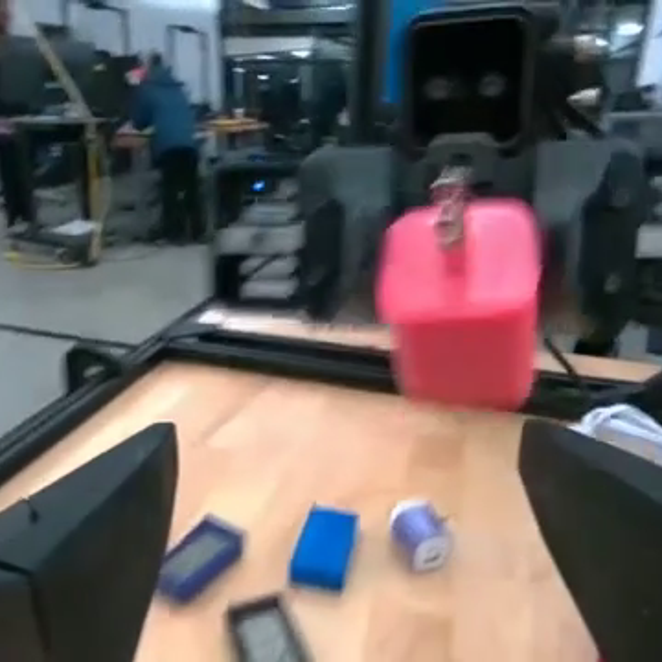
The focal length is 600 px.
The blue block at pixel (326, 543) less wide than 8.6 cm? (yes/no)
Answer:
Yes
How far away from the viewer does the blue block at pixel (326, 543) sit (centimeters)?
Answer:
38.9 cm
